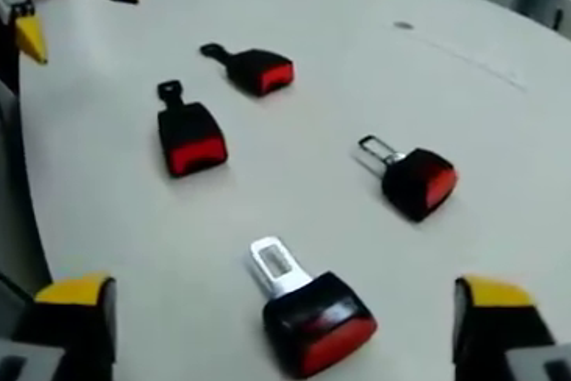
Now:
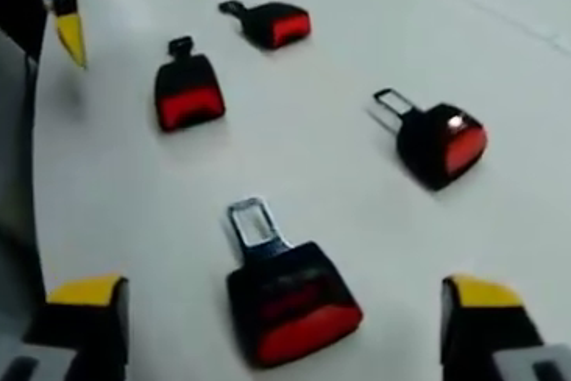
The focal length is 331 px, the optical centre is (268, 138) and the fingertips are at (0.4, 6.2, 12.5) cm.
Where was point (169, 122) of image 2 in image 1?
[178, 169]
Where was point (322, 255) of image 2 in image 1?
[339, 281]
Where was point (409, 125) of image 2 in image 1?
[392, 169]
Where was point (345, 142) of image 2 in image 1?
[337, 185]
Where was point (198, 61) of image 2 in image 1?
[195, 109]
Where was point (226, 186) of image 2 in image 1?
[240, 227]
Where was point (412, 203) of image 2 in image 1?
[399, 235]
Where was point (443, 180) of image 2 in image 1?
[423, 213]
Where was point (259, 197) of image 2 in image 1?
[275, 236]
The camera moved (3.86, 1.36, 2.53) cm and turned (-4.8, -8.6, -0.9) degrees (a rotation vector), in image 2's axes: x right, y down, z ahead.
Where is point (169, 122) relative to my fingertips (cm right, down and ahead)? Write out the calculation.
Same point in image 1: (178, 169)
Lens distortion: small
Without the rotation = (178, 169) rotated by (4.8, 8.6, 0.9) degrees = (230, 140)
Disparity in x = 230 - 169 = 61 px
Pixels from centre = 230 - 268 = -38 px
Depth = (focal length * move right - pixels from centre * move ahead) / disparity = (331 * 3.86 - (-38) * 2.53) / 61 = (1277.66 - (-96.14)) / 61 = 1373.8 / 61 = 22.5 cm
Right of the camera ≈ -7.0 cm
Down from the camera ≈ -1.1 cm
Offset = (right, down, depth) - fingertips = (-7.0, -1.1, 22.5) - (0.4, 6.2, 12.5) = (-7.4, -7.3, 10.0) cm
Between the fingers? no
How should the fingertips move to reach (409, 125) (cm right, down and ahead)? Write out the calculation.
Same point in image 1: (392, 169)
Lens distortion: small
Without the rotation = (392, 169) rotated by (4.8, 8.6, 0.9) degrees = (451, 145)
Disparity in x = 451 - 409 = 42 px
Pixels from centre = 451 - 268 = 183 px
Depth = (focal length * move right - pixels from centre * move ahead) / disparity = (331 * 3.86 - 183 * 2.53) / 42 = (1277.66 - 462.99) / 42 = 814.67 / 42 = 19.4 cm
Right of the camera ≈ 8.8 cm
Down from the camera ≈ -0.8 cm
Offset = (right, down, depth) - fingertips = (8.8, -0.8, 19.4) - (0.4, 6.2, 12.5) = (8.4, -7.0, 6.9) cm
Between the fingers? no
